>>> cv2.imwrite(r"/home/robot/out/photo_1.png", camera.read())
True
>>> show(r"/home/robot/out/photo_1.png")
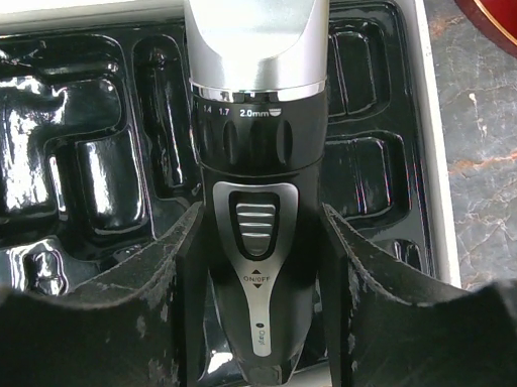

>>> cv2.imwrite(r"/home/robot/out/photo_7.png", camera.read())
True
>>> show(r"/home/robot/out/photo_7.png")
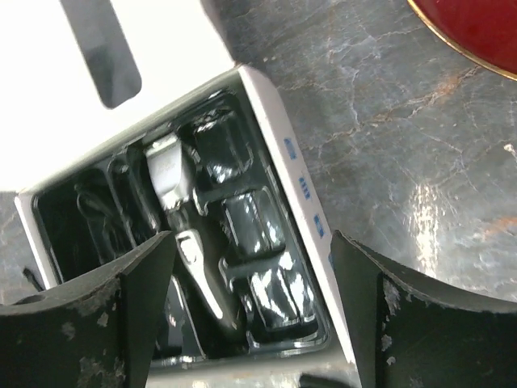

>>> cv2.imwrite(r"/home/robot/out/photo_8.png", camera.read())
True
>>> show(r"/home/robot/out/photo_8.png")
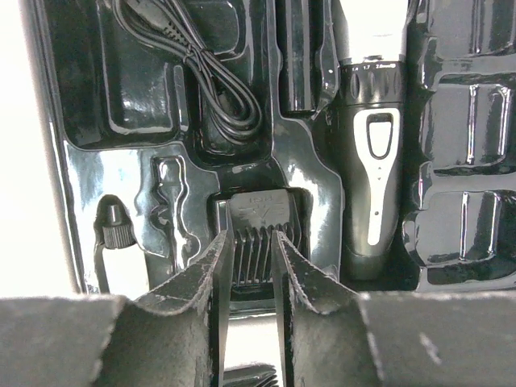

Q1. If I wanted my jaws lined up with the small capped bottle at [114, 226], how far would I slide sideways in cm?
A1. Something like 7.1cm left.

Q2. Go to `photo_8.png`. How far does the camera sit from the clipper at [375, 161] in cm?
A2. Approximately 16.5cm.

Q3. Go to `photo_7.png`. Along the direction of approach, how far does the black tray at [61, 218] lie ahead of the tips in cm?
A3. 9.9cm or so.

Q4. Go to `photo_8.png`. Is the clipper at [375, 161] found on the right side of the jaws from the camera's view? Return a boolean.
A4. true

